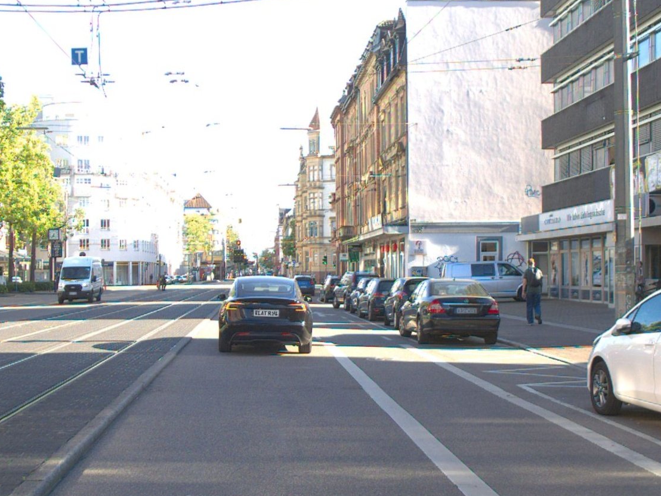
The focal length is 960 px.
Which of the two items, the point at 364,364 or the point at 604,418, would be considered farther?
the point at 364,364

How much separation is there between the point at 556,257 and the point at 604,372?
36909 mm

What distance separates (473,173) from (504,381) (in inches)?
1582

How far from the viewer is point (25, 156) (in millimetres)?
76123

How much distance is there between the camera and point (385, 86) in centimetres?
5985

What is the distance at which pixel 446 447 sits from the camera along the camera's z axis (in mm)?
8464

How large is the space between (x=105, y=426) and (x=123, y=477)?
222 centimetres

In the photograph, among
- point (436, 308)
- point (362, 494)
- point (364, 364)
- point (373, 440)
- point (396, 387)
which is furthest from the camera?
point (436, 308)

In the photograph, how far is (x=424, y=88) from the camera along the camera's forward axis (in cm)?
5353

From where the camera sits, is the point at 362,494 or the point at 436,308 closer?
the point at 362,494

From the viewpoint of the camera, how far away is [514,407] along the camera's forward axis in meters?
11.3

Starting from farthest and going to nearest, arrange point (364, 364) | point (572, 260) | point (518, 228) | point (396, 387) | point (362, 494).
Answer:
1. point (518, 228)
2. point (572, 260)
3. point (364, 364)
4. point (396, 387)
5. point (362, 494)

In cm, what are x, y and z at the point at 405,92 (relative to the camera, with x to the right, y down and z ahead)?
(418, -828, 5421)

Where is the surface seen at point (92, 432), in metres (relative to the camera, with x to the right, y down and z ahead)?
(-2.13, 1.57, 8.50)

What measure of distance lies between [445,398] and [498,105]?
4351 cm

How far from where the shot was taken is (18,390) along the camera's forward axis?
11.8 metres

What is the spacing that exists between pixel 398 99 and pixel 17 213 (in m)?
35.3

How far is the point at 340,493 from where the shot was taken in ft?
21.7

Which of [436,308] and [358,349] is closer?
[358,349]

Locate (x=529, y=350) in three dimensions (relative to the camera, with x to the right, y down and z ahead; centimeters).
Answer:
(414, 203, 2026)

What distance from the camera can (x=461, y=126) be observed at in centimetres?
5366

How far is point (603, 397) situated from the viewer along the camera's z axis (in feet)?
37.3

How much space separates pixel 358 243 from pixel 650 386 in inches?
2560
